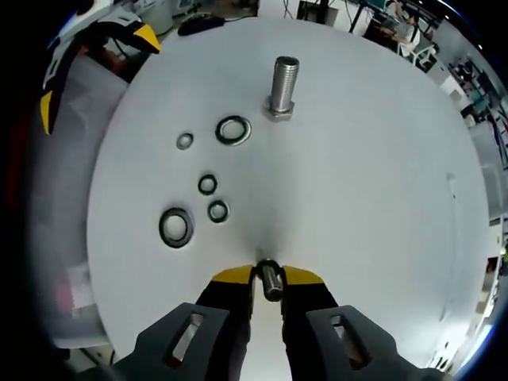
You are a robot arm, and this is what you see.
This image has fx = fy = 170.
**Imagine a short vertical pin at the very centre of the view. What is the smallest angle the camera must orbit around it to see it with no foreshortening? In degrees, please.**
76

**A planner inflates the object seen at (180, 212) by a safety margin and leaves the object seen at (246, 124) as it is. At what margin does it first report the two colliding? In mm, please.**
70

